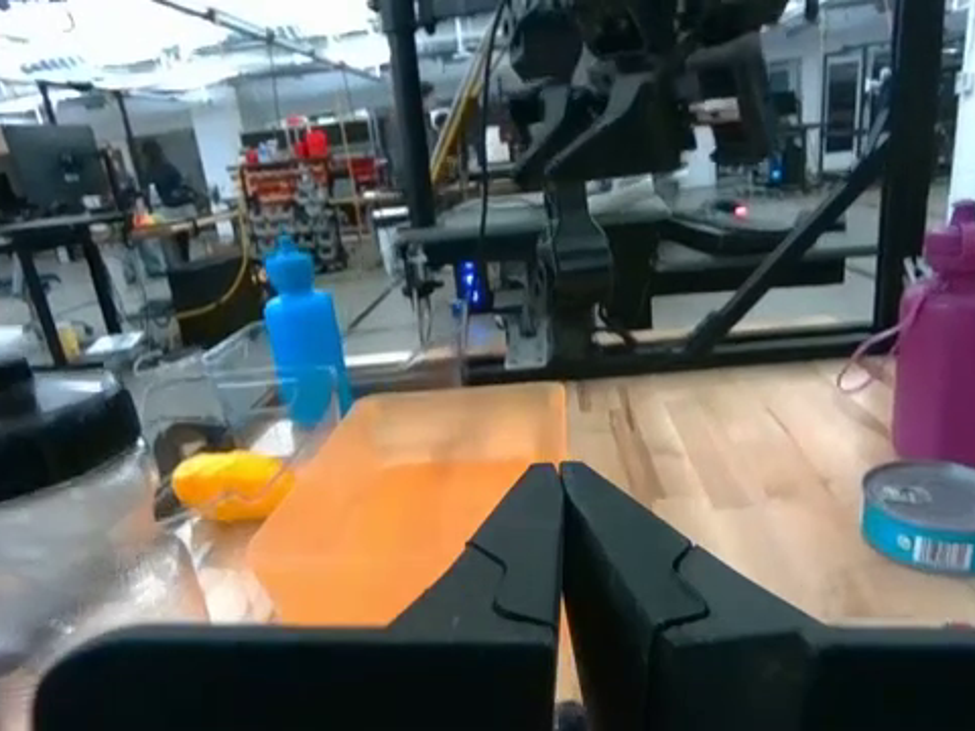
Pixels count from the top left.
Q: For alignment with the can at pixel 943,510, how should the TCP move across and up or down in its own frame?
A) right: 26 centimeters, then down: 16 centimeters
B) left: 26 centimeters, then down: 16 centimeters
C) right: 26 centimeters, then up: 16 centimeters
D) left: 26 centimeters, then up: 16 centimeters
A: A
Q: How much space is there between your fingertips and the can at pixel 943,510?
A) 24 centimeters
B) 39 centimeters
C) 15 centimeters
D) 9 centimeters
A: B
